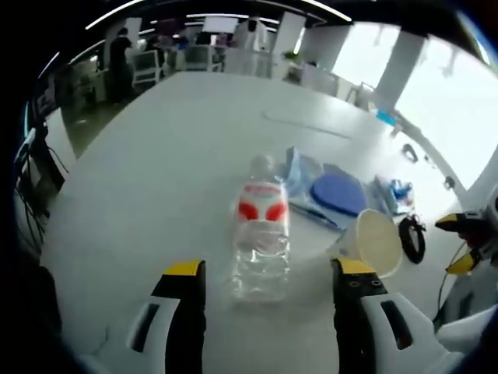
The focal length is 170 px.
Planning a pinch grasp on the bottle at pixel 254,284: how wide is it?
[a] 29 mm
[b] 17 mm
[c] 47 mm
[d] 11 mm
c
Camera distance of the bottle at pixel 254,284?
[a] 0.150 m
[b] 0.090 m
a
